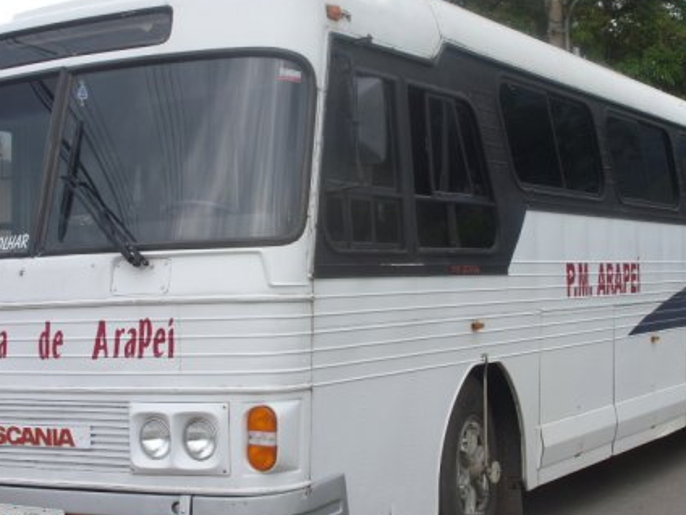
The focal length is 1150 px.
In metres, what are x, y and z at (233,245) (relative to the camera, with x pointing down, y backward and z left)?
(-0.05, -5.17, 0.49)

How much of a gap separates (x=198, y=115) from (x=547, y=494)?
5032mm

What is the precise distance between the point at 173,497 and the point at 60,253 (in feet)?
4.36

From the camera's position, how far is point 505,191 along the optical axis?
714 centimetres

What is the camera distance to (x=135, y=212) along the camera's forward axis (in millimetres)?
5437

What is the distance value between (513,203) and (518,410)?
130 cm

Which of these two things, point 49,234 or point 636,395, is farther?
point 636,395

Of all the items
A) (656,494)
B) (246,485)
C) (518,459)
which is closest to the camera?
(246,485)

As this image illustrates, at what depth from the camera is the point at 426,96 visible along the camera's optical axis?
6.37 meters

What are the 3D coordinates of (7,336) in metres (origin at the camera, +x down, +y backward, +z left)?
(0.39, -5.62, 1.65)

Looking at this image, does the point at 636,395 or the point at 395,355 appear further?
the point at 636,395

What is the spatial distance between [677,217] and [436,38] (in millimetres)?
4317

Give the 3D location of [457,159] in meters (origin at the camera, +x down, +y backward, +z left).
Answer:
(-0.57, -6.67, -0.66)

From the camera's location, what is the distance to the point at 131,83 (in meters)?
5.65

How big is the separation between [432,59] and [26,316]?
2.65 m

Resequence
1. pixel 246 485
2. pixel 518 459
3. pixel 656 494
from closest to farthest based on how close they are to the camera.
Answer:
1. pixel 246 485
2. pixel 518 459
3. pixel 656 494

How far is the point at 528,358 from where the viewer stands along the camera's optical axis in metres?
7.36

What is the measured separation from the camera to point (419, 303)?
20.1ft

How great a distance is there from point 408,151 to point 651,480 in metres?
4.78

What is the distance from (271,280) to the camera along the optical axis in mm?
5113

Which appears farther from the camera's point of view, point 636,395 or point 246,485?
point 636,395

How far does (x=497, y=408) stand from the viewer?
283 inches

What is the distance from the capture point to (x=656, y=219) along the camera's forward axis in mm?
9548
